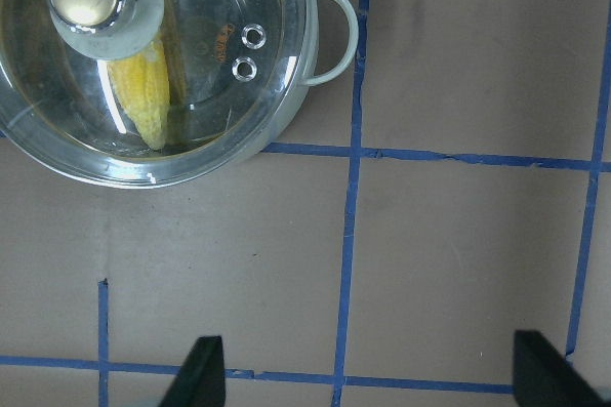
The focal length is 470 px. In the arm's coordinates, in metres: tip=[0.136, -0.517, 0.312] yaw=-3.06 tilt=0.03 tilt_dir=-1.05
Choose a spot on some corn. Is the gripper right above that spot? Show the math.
Corn: pixel (139, 76)
Where the gripper would land: (348, 210)
Gap right in the image ≈ -0.162 m
Gap up in the image ≈ 0.123 m
Image right, in the arm's axes = (cos(yaw), sin(yaw)) = (cos(-3.06), sin(-3.06)) = (-0.997, -0.082)
Image up, in the arm's axes = (-sin(yaw), cos(yaw)) = (0.082, -0.997)
Move = gap right · image right + gap up · image up = -0.162 · (-0.997, -0.082) + 0.123 · (0.082, -0.997) = (0.172, -0.109) m
Goal = tip + move = (0.136, -0.517) + (0.172, -0.109) = (0.308, -0.626) m
Distance to move = √(0.172² + (-0.109)²) = 0.204 m
Lined up (within 0.02 m)? 0.204 ≥ 0.02, so no
